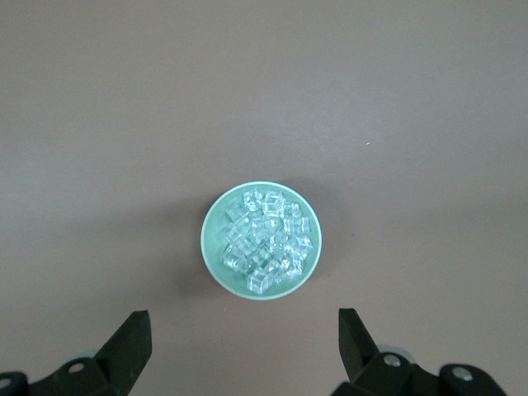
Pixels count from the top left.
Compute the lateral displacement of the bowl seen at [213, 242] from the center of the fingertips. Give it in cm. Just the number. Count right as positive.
-4.7

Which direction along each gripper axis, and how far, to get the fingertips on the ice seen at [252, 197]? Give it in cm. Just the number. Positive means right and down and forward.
-0.3, -3.8, 20.3

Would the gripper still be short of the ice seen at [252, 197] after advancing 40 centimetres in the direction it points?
Nope

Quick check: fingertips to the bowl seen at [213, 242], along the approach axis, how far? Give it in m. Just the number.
0.198

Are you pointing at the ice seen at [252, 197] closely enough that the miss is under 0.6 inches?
Nope

